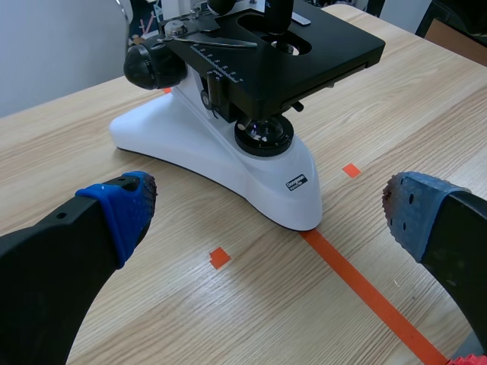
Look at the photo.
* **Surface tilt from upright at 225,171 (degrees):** 10
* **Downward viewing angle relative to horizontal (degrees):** 51
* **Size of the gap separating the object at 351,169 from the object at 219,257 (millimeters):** 196
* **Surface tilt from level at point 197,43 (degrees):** 12
